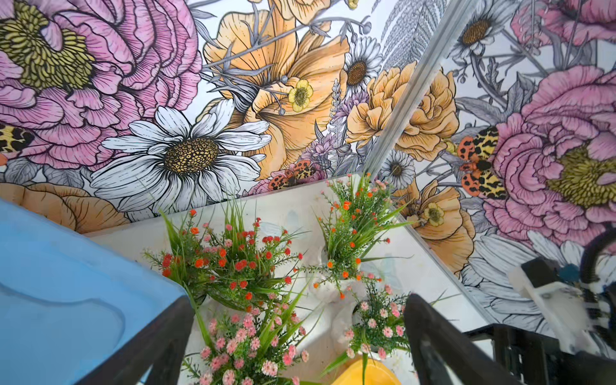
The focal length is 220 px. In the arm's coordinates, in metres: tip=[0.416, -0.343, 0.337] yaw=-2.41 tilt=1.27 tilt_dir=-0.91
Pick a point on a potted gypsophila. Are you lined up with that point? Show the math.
Potted gypsophila: at (225, 265)
Spot straight below the gripper: (263, 369)
Offset right in the image ≈ -0.060 m
Offset up in the image ≈ 0.099 m
Image right, in the arm's axes = (cos(yaw), sin(yaw)) = (cos(-2.41), sin(-2.41)) = (-0.744, -0.668)
Image up, in the arm's axes = (-sin(yaw), cos(yaw)) = (0.668, -0.744)
Move = offset right × image right + offset up × image up = -0.060 × (-0.744, -0.668) + 0.099 × (0.668, -0.744) = (0.111, -0.034) m
Goal = tip + move = (0.416, -0.343) + (0.111, -0.034) = (0.527, -0.377) m
Distance to move = √(0.111² + (-0.034)²) = 0.116 m
Lined up (within 0.02 m)? 0.116 ≥ 0.02, so no
